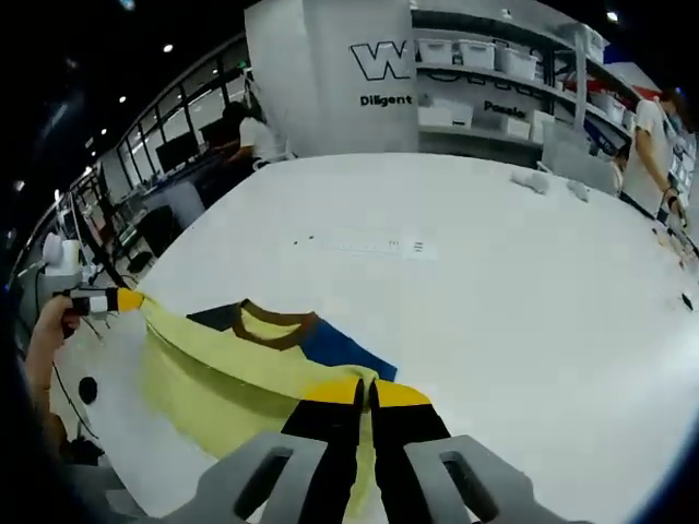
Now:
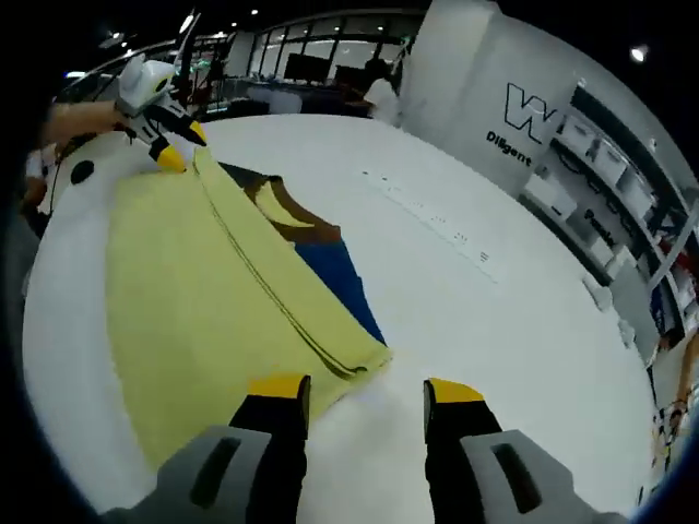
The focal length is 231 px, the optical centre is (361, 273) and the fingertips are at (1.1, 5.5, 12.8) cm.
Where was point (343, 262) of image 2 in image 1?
[332, 335]
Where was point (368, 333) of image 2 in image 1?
[377, 373]
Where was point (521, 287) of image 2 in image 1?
[461, 246]
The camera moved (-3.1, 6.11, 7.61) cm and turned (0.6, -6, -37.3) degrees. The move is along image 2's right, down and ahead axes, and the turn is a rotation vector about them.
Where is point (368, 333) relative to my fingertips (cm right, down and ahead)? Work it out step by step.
Match in image 1: (377, 373)
Lens distortion: too large to triangulate
Estimated depth ≈ 15.5 cm
Right of the camera = (x − centre x) × depth / focal length = (368 − 361) × 15.5 / 231 = 0.5 cm
Down from the camera = (y − centre y) × depth / focal length = (333 − 273) × 15.5 / 231 = 4.0 cm
Offset = (right, down, depth) − fingertips = (0.5, 4.0, 15.5) − (1.1, 5.5, 12.8) = (-0.6, -1.5, 2.7) cm
Between the fingers? no
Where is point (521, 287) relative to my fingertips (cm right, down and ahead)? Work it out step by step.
Match in image 1: (461, 246)
Lens distortion: too large to triangulate
Estimated depth ≈ 27.6 cm
Right of the camera ≈ 23.0 cm
Down from the camera ≈ 2.1 cm
Offset = (right, down, depth) − fingertips = (23.0, 2.1, 27.6) − (1.1, 5.5, 12.8) = (21.9, -3.4, 14.8) cm
Between the fingers? no
